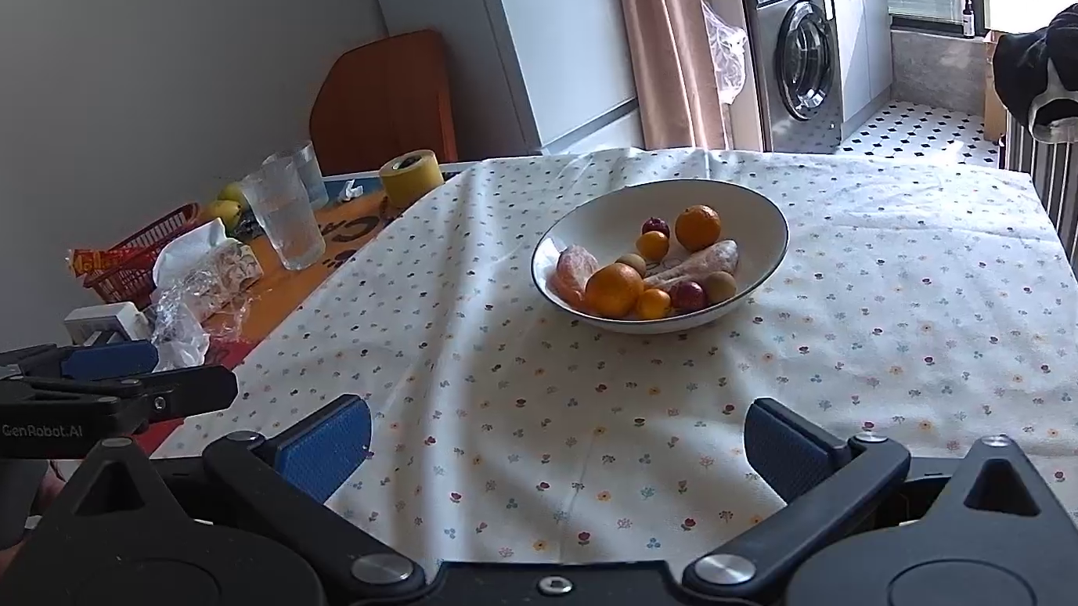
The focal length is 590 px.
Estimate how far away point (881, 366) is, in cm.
33.5
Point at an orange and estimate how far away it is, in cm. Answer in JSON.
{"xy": [614, 289], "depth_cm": 42.3}
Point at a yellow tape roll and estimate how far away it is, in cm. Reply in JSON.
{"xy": [409, 175], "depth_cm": 73.7}
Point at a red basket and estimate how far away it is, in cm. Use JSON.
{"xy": [127, 282], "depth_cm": 68.6}
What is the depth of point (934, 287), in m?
0.375
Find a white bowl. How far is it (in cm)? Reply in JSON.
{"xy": [605, 225], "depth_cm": 53.0}
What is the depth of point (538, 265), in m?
0.473
